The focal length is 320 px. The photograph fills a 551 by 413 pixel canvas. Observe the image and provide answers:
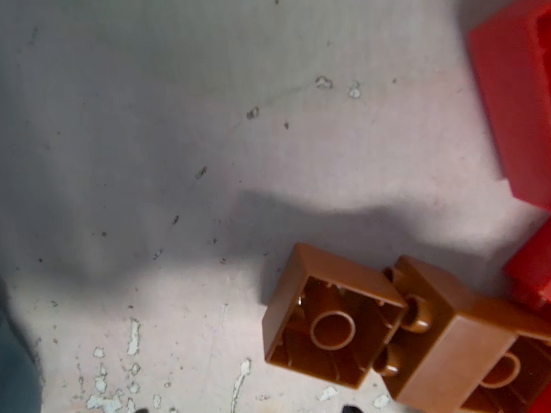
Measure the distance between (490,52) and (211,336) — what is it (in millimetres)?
116

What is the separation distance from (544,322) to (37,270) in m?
0.168

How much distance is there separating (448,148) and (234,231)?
69 millimetres

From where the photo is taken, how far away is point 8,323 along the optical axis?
0.348 ft

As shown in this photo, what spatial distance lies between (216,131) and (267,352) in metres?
0.063

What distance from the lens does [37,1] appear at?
79 millimetres

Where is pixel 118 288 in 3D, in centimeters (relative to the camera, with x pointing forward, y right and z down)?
(10.6, -5.6, 2.8)

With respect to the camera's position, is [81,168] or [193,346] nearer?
[81,168]

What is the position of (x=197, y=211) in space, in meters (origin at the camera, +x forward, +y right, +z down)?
(0.100, -0.026, 0.002)

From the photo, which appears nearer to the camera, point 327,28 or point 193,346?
point 327,28

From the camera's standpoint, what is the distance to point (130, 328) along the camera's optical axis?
4.38 inches

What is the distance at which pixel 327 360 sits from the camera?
0.327 feet

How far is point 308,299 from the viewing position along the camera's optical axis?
0.311 feet

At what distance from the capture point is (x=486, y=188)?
106mm

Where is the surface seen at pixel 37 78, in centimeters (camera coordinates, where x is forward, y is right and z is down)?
(8.4, -6.6, -3.3)

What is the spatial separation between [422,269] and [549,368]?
1.87 inches

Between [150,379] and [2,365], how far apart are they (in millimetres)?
50

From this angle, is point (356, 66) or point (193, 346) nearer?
point (356, 66)

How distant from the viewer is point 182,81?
0.088m

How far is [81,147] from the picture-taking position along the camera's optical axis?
0.297 ft

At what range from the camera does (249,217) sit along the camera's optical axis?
4.01 inches
